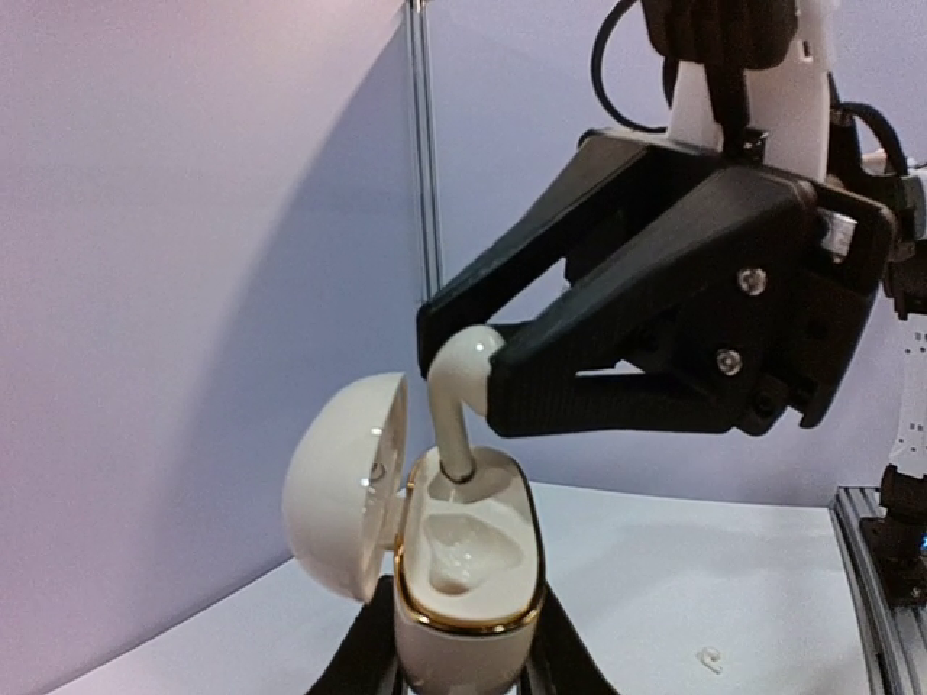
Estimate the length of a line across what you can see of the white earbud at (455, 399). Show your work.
Actual size ≈ 2.4 cm
Edges: (442, 457), (473, 326)
Apparent size = √((473 − 442)² + (457 − 326)²) = 135 px
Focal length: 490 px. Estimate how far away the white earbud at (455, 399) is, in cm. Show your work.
Depth = focal length × actual size / apparent size = 490 × 2.4 / 135 = 8.7 cm
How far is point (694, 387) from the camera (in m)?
0.110
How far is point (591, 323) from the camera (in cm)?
8.1
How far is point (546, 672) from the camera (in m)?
0.062
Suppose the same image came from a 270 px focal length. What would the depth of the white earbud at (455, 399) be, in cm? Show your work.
Depth = focal length × actual size / apparent size = 270 × 2.4 / 135 = 4.8 cm
